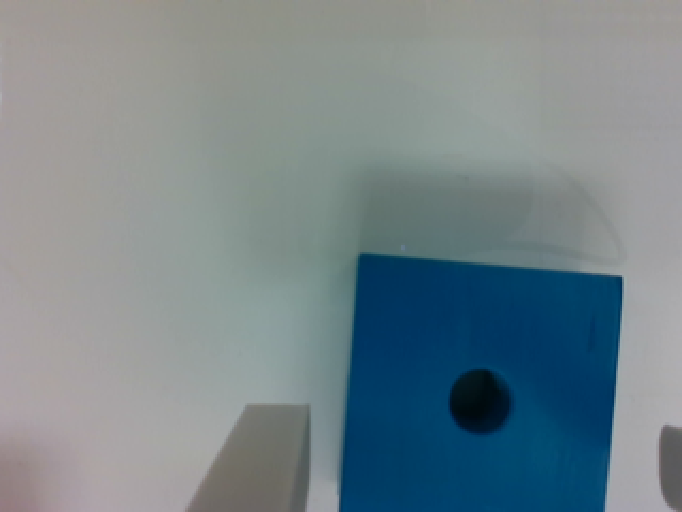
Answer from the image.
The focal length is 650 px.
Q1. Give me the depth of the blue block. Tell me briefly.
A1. Estimated at 18.1 centimeters.

